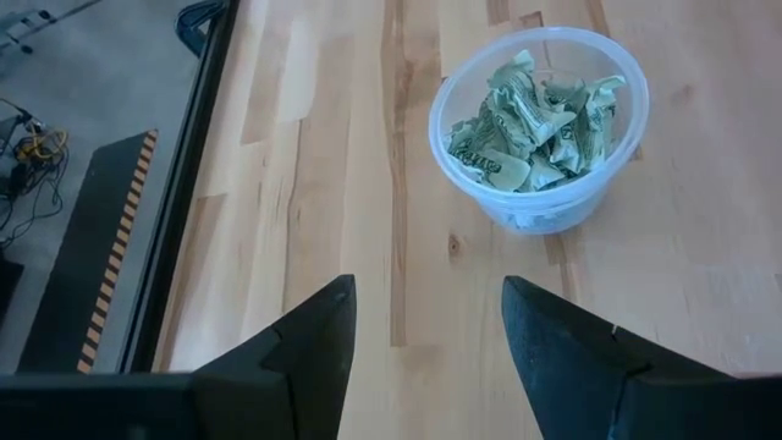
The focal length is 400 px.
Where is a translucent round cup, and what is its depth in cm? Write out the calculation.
Location: (574, 50)
Endpoints: (473, 196), (614, 42)
Size in the image = √((614 - 473)² + (196 - 42)²) = 209 px
Physical size ≈ 10.5 cm
Distance = focal length · physical size / size in the image = 400 · 10.5 / 209 = 20.1 cm
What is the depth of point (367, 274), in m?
0.298
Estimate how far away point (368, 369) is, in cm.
27.1
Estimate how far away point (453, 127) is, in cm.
22.6
